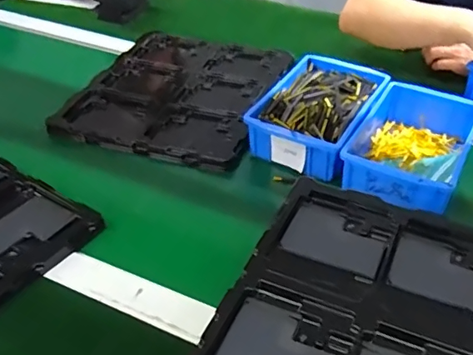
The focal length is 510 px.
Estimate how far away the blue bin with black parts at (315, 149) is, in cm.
71.2
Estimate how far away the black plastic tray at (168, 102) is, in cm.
80.4
